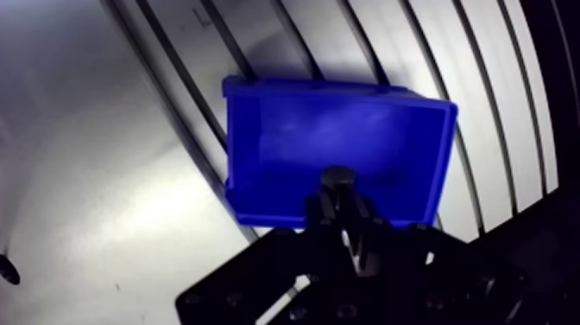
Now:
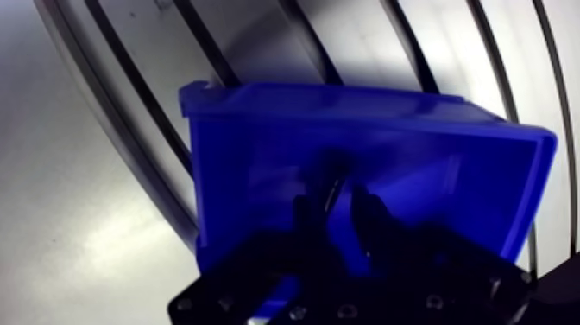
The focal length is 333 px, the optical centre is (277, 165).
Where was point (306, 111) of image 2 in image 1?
[301, 91]
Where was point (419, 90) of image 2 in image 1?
[376, 83]
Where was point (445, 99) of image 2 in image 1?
[394, 89]
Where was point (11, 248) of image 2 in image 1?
[57, 210]
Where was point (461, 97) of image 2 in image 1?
[405, 87]
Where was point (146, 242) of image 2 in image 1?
[182, 192]
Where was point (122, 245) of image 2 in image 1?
[162, 196]
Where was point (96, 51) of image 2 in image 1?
[152, 52]
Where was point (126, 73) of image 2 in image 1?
[176, 69]
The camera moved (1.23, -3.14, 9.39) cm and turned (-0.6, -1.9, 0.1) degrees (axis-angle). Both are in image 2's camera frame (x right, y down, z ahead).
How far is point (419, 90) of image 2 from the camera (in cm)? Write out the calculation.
Match in image 1: (376, 83)
Lens distortion: too large to triangulate
Depth ≈ 17.6 cm
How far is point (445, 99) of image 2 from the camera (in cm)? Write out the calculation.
Match in image 1: (394, 89)
Lens distortion: too large to triangulate
Depth ≈ 16.8 cm
